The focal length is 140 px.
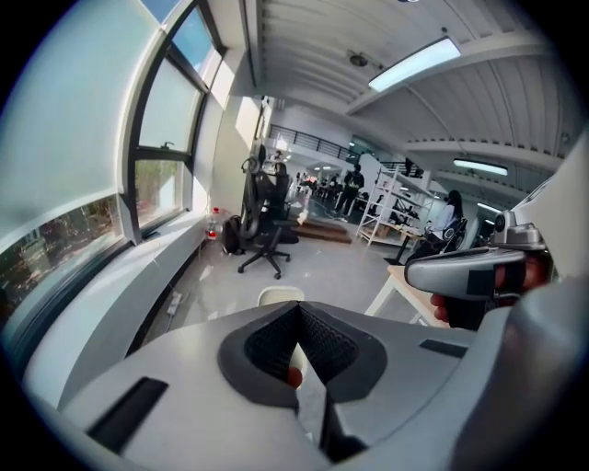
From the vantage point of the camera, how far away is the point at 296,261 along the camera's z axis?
70.38 inches

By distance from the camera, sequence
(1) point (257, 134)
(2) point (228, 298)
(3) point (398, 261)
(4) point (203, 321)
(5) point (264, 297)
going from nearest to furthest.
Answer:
(5) point (264, 297), (4) point (203, 321), (2) point (228, 298), (1) point (257, 134), (3) point (398, 261)

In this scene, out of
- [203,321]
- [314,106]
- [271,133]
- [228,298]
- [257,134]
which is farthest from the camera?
[271,133]

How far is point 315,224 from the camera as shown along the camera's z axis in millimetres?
2855

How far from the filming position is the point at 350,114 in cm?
206.3

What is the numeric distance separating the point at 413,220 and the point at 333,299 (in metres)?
3.777

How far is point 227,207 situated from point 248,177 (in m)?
0.704

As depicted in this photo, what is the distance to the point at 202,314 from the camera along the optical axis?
814 mm

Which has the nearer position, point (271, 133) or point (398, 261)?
point (398, 261)

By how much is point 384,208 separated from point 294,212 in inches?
80.94

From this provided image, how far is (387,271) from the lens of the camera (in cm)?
209.3

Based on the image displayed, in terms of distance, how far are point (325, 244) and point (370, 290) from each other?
1.174 m

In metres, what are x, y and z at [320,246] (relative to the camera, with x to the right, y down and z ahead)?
(0.450, 0.222, 2.414)

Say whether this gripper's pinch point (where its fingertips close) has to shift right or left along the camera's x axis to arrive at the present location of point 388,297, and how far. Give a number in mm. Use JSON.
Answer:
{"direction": "right", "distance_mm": 491}

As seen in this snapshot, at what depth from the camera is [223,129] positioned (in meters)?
1.216

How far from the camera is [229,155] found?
1.344 m

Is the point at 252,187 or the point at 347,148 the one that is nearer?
the point at 252,187

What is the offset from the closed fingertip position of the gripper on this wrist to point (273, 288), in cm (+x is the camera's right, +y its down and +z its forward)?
(-8.8, 15.3, 38.7)

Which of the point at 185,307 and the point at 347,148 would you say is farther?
the point at 347,148

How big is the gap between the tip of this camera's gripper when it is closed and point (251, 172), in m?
1.132

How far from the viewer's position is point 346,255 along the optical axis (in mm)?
2318

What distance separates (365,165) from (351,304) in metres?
4.428

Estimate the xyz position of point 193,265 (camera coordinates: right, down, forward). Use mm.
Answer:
(-1030, 325, 1210)

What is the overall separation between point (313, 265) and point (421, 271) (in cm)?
175.9

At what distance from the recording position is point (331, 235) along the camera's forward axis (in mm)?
2765

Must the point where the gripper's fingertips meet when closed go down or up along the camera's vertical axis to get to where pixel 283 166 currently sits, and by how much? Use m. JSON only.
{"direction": "up", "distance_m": 0.855}

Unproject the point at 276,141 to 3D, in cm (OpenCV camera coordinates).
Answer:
(-63.9, -317.5, 423.4)
